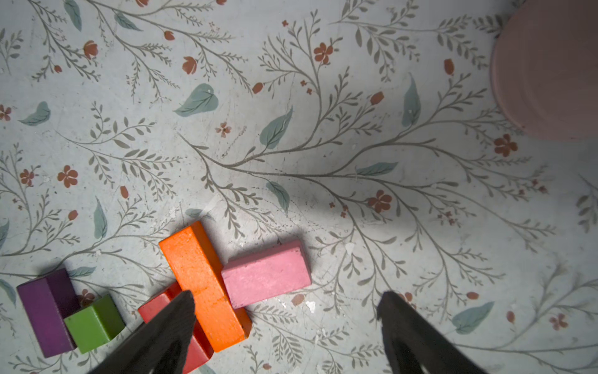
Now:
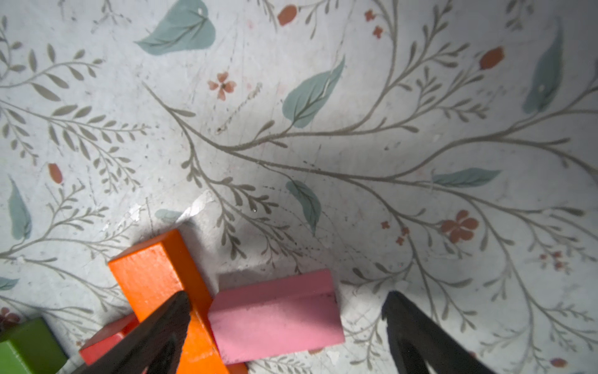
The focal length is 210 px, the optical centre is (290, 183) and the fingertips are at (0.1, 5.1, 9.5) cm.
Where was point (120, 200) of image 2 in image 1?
[163, 205]
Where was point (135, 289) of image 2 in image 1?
[174, 259]
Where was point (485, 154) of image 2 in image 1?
[386, 153]
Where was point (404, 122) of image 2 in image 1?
[332, 139]
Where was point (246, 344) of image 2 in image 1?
[247, 292]
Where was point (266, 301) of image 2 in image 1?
[258, 259]
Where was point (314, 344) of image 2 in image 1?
[291, 287]
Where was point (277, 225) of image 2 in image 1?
[262, 212]
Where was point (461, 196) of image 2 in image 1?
[376, 181]
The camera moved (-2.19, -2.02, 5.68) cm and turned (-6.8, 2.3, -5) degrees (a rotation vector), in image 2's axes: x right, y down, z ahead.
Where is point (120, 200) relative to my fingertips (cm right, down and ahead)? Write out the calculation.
Same point in image 1: (163, 205)
Lens distortion: small
With the camera's turn undone = (163, 205) rotated by (6.8, -2.3, 5) degrees = (151, 168)
Shift in y = 168 - 200 = -32 px
Pixels from centre = 168 - 183 = -15 px
Depth = (focal length · move down - pixels from centre · move ahead) / shift = (210 · (-2.02) - (-15) · 5.68) / (-32) = (-424.2 - (-85.2)) / (-32) = -339 / (-32) = 10.6 cm
Right of the camera = (x - centre x) · depth / focal length = (120 - 290) · 10.6 / 210 = -8.6 cm
Down from the camera = (y - centre y) · depth / focal length = (200 - 183) · 10.6 / 210 = 0.9 cm
From the fingertips = (right, down, depth) - fingertips = (-8.6, 0.9, 10.6) - (0.1, 5.1, 9.5) = (-8.7, -4.2, 1.1) cm
Would closing now pinch that exact spot? no
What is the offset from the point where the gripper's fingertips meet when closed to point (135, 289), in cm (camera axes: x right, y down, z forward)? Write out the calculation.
Same point in image 1: (174, 259)
Lens distortion: small
With the camera's turn undone = (174, 259) rotated by (6.8, -2.3, 5) degrees = (162, 223)
Shift in y = 223 - 289 = -66 px
Pixels from centre = 223 - 183 = 40 px
Depth = (focal length · move down - pixels from centre · move ahead) / shift = (210 · (-2.02) - 40 · 5.68) / (-66) = (-424.2 - 227.2) / (-66) = -651.4 / (-66) = 9.9 cm
Right of the camera ≈ -7.3 cm
Down from the camera ≈ 4.6 cm
From the fingertips = (right, down, depth) - fingertips = (-7.3, 4.6, 9.9) - (0.1, 5.1, 9.5) = (-7.4, -0.5, 0.4) cm
Would closing now pinch that exact spot? no
